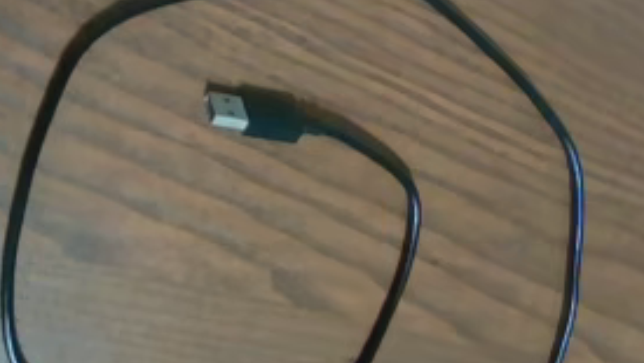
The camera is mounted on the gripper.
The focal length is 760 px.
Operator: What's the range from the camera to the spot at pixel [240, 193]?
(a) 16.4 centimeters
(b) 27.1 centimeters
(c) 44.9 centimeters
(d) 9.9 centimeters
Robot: (b) 27.1 centimeters
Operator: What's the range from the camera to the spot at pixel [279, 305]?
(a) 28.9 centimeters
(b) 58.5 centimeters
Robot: (a) 28.9 centimeters
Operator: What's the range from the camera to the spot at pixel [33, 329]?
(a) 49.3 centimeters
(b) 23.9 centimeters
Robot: (b) 23.9 centimeters
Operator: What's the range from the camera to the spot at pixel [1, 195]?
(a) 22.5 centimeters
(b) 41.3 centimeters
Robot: (a) 22.5 centimeters
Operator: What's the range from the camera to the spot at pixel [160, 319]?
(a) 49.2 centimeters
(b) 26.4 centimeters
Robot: (b) 26.4 centimeters
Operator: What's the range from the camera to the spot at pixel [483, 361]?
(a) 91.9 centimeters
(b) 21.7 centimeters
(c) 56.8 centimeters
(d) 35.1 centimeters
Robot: (d) 35.1 centimeters
